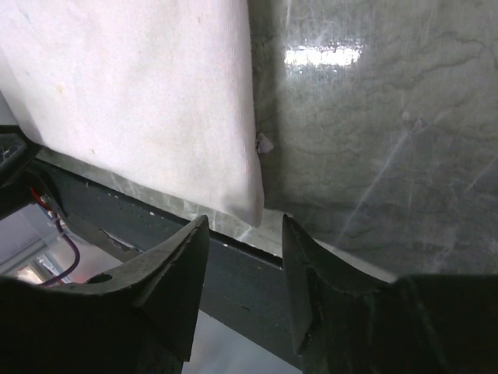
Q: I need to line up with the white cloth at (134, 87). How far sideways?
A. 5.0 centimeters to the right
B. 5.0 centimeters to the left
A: B
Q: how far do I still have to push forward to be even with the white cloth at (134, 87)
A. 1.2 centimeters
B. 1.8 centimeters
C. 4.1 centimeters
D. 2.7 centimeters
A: C
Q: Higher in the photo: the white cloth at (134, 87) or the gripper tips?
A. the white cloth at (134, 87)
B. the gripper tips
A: A
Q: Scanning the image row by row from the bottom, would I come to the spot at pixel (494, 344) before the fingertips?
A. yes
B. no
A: A
